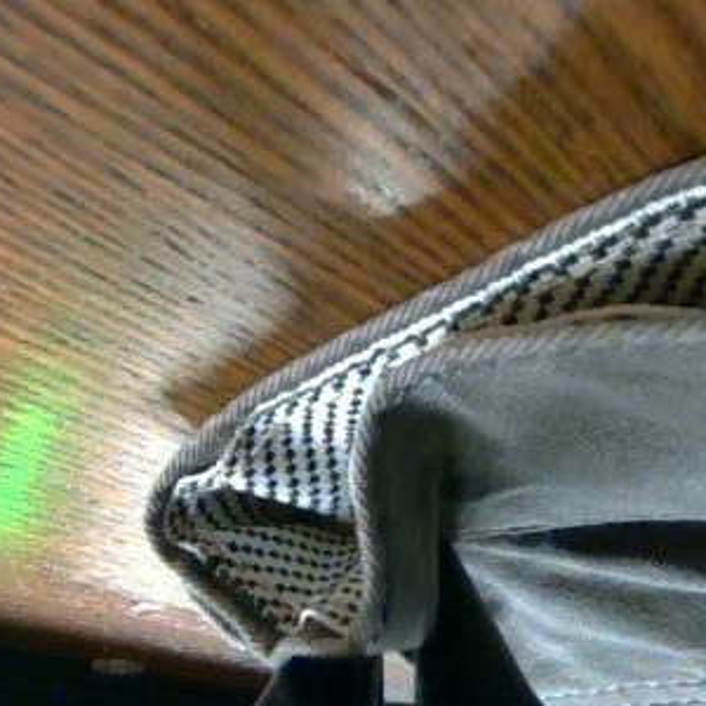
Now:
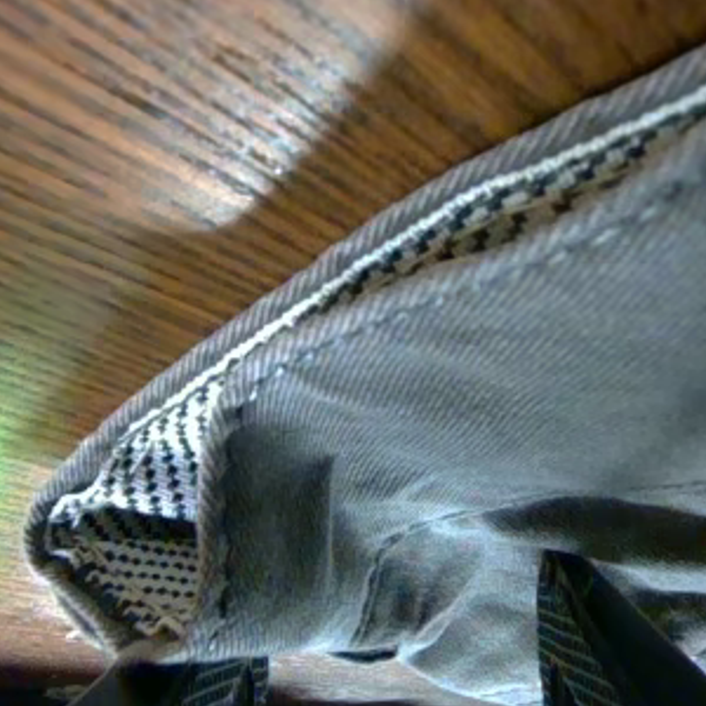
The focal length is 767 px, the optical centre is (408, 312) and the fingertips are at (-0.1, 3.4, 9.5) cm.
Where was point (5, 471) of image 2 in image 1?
[126, 440]
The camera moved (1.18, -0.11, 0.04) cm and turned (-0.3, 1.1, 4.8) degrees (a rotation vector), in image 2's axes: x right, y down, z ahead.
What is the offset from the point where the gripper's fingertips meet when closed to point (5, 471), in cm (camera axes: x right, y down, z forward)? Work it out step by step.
In image 1: (126, 440)
Lens distortion: small
Without the rotation = (126, 440) rotated by (0.3, -1.1, -4.8) degrees = (121, 461)
Shift in x = 121 - 5 = 116 px
Pixels from centre = 121 - 408 = -287 px
Depth = (focal length * move right - pixels from centre * move ahead) / shift = (767 * 1.18 - (-287) * 0.04) / 116 = (905.06 - (-11.48)) / 116 = 916.54 / 116 = 7.9 cm
Right of the camera = (x - centre x) * depth / focal length = (5 - 408) * 7.9 / 767 = -4.2 cm
Down from the camera = (y - centre y) * depth / focal length = (471 - 312) * 7.9 / 767 = 1.6 cm
From the fingertips = (right, down, depth) - fingertips = (-4.2, 1.6, 7.9) - (-0.1, 3.4, 9.5) = (-4.1, -1.8, -1.6) cm
Is that point where the fingertips would close? no
